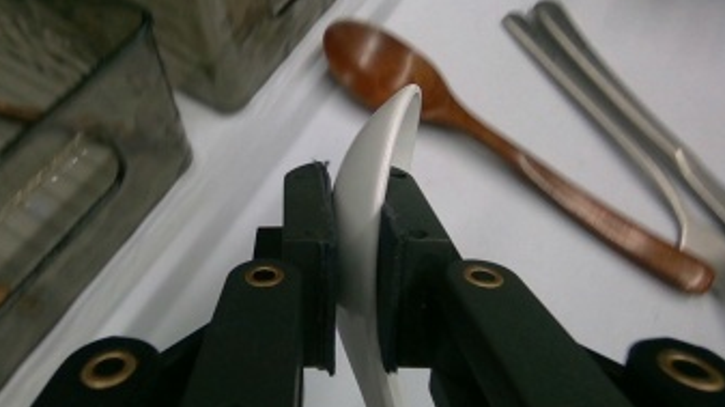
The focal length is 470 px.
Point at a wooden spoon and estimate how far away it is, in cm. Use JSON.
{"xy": [377, 65], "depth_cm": 21.3}
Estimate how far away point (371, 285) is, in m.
0.088
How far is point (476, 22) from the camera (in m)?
0.248
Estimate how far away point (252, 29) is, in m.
0.196
